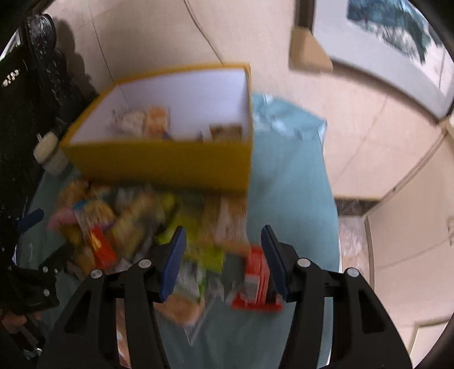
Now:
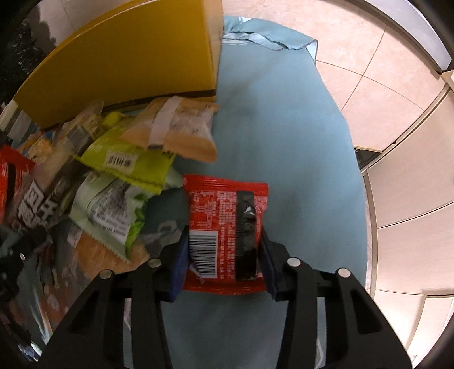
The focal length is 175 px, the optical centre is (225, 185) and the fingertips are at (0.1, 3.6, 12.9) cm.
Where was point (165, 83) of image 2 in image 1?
[209, 182]
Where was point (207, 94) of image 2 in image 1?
[241, 194]
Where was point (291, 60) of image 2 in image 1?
[303, 152]
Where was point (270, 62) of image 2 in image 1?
[286, 156]
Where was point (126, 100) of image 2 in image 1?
[178, 186]
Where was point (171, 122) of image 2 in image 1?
[226, 229]
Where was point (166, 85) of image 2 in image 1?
[210, 183]
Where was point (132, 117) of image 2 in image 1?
[187, 205]
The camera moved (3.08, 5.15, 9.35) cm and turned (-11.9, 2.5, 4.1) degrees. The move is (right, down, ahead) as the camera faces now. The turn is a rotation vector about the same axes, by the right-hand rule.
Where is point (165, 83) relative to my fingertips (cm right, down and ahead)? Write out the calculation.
In image 1: (209, 182)
Lens distortion: too large to triangulate
Estimated depth ≈ 14.3 cm
Right of the camera ≈ -5.9 cm
Down from the camera ≈ -10.0 cm
From the fingertips = (right, down, depth) − fingertips = (-5.9, -10.0, 14.3) − (0.1, 3.6, 12.9) = (-6.0, -13.6, 1.4) cm
Is that point where the fingertips would close? no
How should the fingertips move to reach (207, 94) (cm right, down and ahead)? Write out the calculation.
In image 1: (241, 194)
Lens distortion: too large to triangulate
Estimated depth ≈ 16.1 cm
Right of the camera ≈ -1.8 cm
Down from the camera ≈ -9.3 cm
From the fingertips = (right, down, depth) − fingertips = (-1.8, -9.3, 16.1) − (0.1, 3.6, 12.9) = (-1.9, -12.9, 3.2) cm
Is that point where the fingertips would close? no
